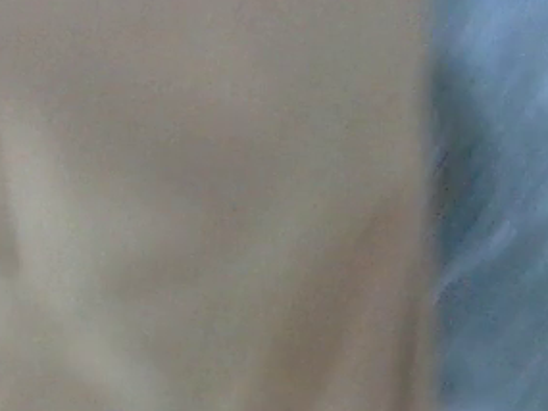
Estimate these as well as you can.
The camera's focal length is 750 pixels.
Prompt: Find the distance between pixel (216,169) and the camera. Answer in m. No need to be exact. Just the number.
Response: 0.12

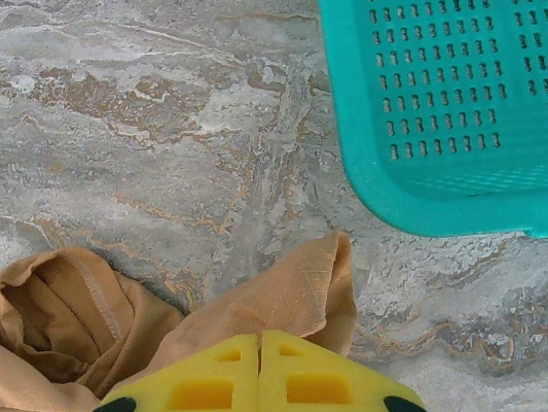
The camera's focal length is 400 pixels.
Prompt: Find the distance between pixel (55,152) and the camera. Answer in m. No need to be exact. Just the number.
Response: 0.26

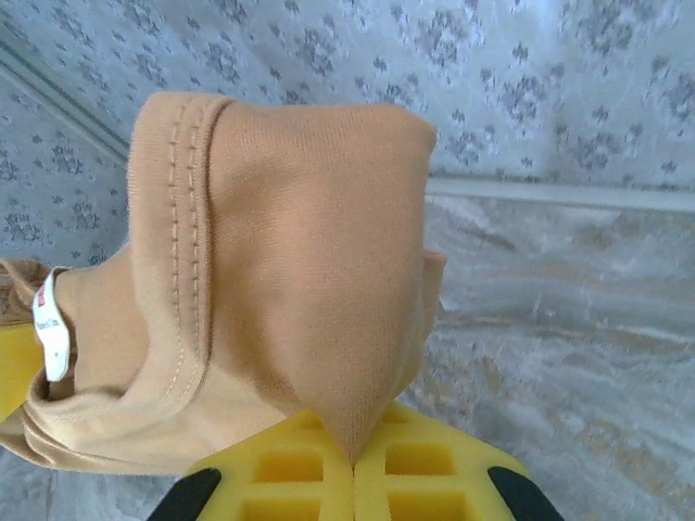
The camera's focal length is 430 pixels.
Prompt: Find the distance between pixel (291,266) and the camera. Answer in m. No need to be exact. Just the number.
Response: 0.07

